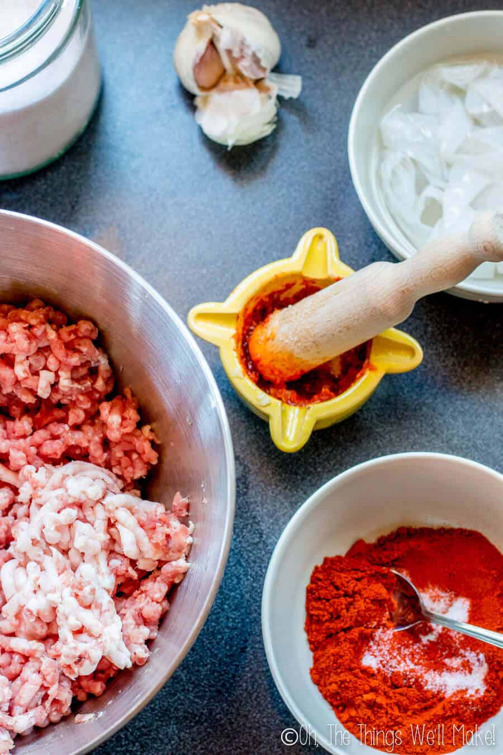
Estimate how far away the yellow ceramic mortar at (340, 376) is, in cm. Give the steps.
Edges: (258, 269), (360, 407)
Physical span ≈ 7.2 cm
Apparent span = √((360 − 258)² + (407 − 269)²) = 172 px
Focal length ≈ 1360 px
Distance from the camera = focal length × physical span ÷ apparent span = 1360 × 7.2 ÷ 172 = 56.9 cm
